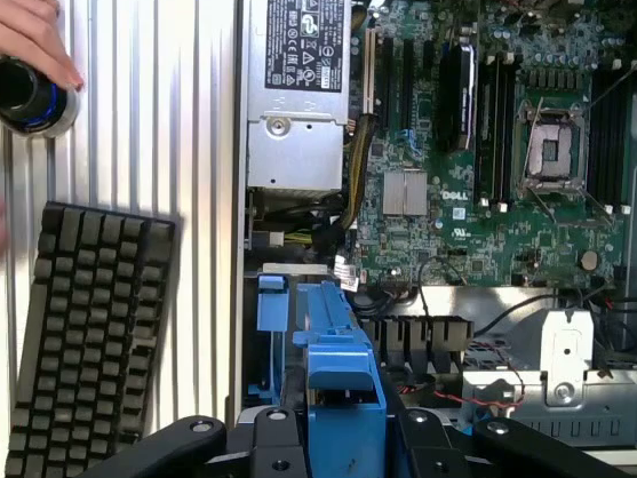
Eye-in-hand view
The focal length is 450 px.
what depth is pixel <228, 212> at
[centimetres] 46.1
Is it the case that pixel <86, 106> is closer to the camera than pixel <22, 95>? No
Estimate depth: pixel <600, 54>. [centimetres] 48.1
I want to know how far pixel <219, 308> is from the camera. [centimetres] 46.4
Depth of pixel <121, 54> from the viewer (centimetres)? 44.6
